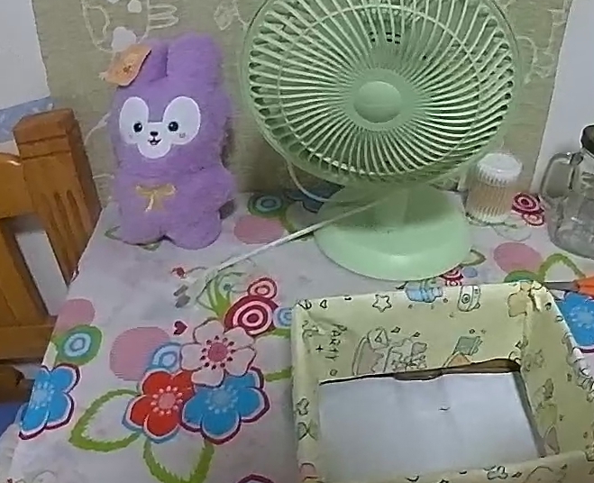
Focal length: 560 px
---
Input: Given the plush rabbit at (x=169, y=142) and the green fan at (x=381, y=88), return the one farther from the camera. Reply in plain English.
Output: The plush rabbit is the more distant one.
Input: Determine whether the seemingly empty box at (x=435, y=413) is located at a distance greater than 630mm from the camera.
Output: Nope
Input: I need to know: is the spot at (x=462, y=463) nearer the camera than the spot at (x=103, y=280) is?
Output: Yep
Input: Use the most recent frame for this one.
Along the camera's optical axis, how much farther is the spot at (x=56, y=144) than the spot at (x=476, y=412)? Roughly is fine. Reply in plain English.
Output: 175mm, approximately.
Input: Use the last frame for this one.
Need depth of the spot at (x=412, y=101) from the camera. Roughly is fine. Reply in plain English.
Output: Roughly 387mm.
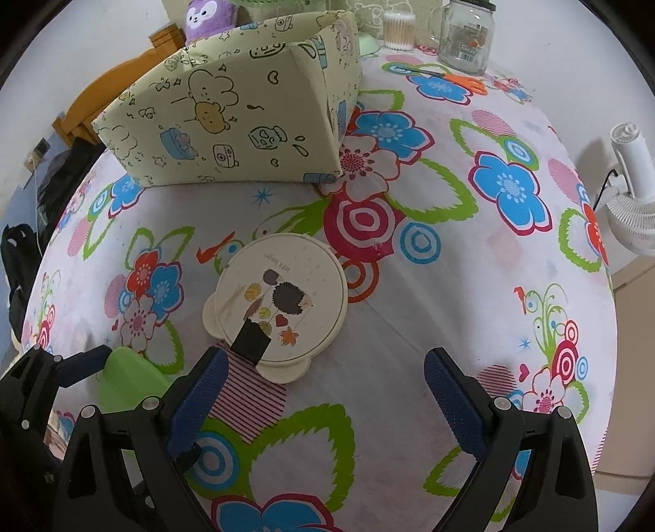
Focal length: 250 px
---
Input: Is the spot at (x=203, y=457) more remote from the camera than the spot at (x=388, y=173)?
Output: Nope
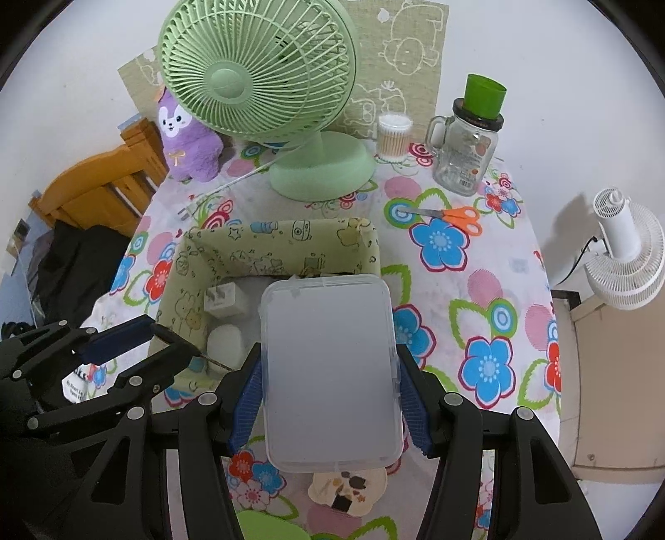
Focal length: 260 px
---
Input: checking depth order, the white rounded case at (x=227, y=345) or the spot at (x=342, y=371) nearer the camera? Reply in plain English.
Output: The spot at (x=342, y=371), it seems.
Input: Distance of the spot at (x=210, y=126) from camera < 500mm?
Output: Yep
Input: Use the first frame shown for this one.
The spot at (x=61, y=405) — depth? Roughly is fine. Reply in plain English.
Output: The spot at (x=61, y=405) sits about 443mm away.
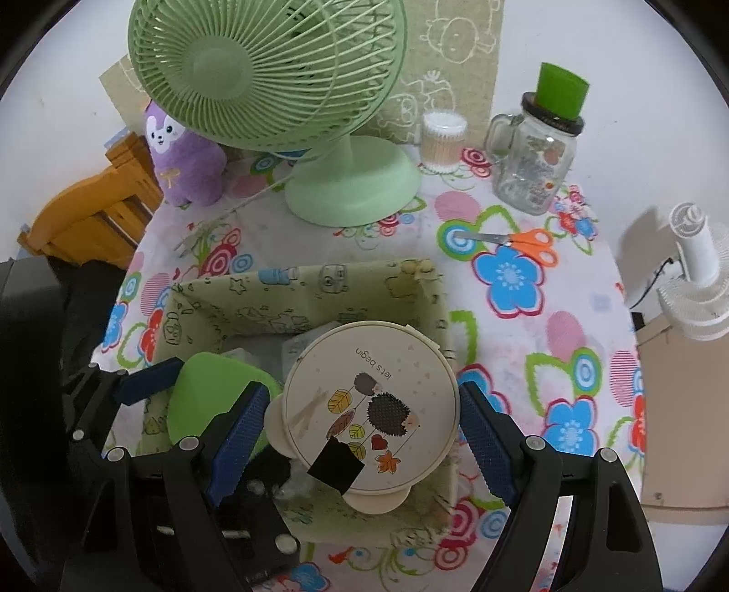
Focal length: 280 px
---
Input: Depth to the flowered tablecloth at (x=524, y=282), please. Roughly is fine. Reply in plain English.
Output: Roughly 254mm from the viewpoint.
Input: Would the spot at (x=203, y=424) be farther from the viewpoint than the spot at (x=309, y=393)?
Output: Yep
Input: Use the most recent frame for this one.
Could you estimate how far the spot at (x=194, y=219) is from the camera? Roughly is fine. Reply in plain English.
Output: I'd say 349mm.
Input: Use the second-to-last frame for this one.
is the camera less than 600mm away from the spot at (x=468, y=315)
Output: Yep
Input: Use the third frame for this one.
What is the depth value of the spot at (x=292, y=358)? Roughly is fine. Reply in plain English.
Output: Looks like 100mm.
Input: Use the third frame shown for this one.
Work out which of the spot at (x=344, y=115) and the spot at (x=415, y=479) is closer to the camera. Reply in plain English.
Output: The nearer one is the spot at (x=415, y=479).
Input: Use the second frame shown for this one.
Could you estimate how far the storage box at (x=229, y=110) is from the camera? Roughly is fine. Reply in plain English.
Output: That's 105mm.
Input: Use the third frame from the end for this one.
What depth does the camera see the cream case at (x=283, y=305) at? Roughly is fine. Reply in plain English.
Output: About 126mm from the camera.
